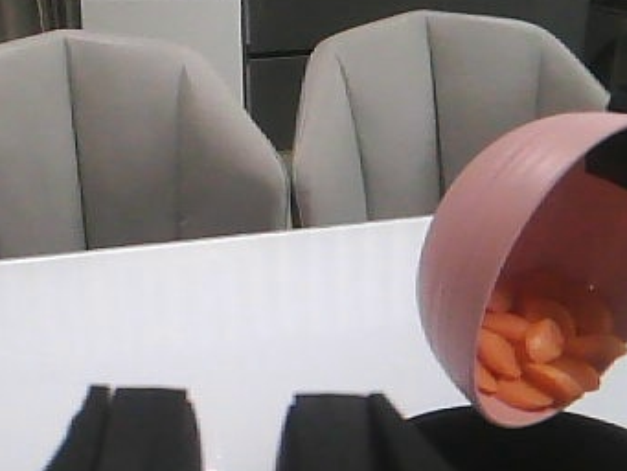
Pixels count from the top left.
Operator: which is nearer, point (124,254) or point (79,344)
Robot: Point (79,344).
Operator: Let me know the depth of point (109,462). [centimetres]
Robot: 9.3 cm.
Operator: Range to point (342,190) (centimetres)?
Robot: 120.9 cm.
